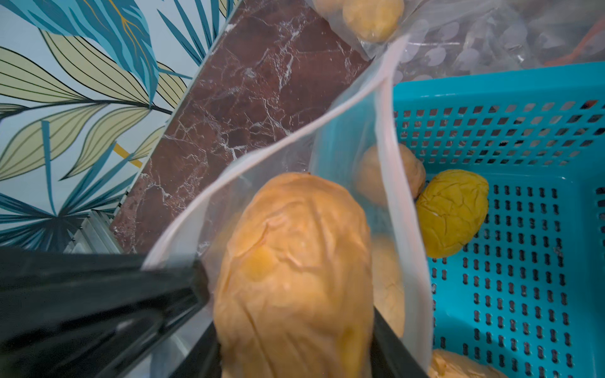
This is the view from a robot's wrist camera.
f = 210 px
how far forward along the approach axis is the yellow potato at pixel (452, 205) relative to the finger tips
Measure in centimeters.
10.7 cm

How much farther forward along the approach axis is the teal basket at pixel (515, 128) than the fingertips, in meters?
0.122 m

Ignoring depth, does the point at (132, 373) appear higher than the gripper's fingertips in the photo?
no

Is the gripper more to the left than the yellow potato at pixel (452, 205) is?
yes

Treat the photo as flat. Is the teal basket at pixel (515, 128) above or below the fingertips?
above

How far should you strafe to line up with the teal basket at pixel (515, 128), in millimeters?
186 mm right

